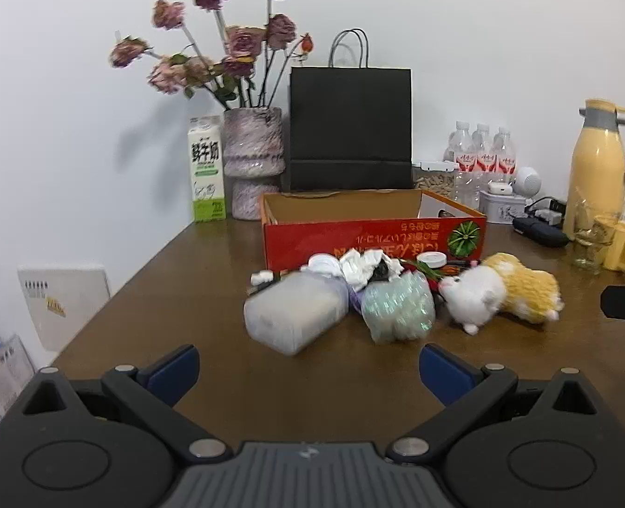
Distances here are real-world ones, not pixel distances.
Question: Between the point at (533,281) and the point at (289,286), what's the distance?
Answer: 0.25 m

Question: Find which of the point at (289,286) and the point at (157,40) lies farther from the camera.
Answer: the point at (157,40)

Question: The point at (330,274) further away than the point at (115,139)? (Y/N)
Answer: N

Question: Quick one: depth of the point at (533,281)?
Answer: 0.31 m

Question: Which is the far one, the point at (135,354) or the point at (54,188)?
Answer: the point at (54,188)

